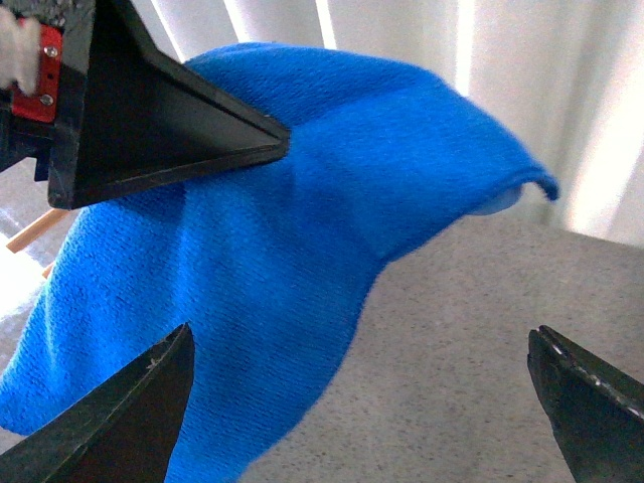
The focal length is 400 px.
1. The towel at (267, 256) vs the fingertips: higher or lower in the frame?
Higher.
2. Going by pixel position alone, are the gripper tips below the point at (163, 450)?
No.
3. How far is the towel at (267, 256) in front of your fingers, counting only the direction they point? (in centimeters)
5.4 cm.
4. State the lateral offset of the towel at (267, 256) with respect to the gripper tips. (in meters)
0.029 m to the left.
